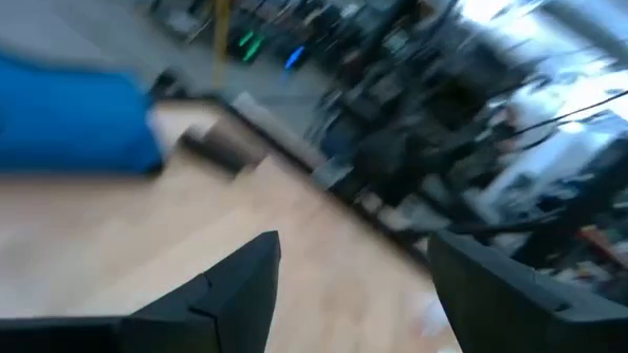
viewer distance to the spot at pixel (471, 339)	0.080 meters
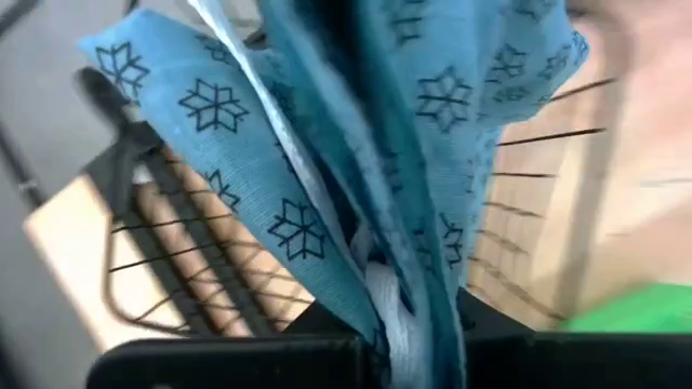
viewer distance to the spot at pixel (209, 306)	0.348 meters
